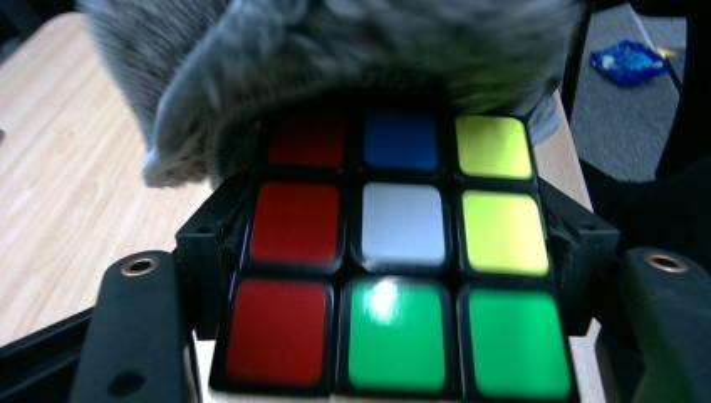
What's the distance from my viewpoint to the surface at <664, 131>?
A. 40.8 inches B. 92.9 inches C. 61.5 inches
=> A
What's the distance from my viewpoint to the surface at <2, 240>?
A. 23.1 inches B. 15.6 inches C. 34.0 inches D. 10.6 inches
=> D
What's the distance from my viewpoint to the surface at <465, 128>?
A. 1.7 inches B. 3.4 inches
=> B
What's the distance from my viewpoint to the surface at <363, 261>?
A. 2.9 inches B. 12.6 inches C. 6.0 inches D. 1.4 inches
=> A
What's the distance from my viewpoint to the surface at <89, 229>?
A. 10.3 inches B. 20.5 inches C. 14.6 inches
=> A
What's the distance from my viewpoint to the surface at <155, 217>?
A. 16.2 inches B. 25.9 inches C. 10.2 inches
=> C
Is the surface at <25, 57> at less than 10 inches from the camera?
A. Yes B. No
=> B
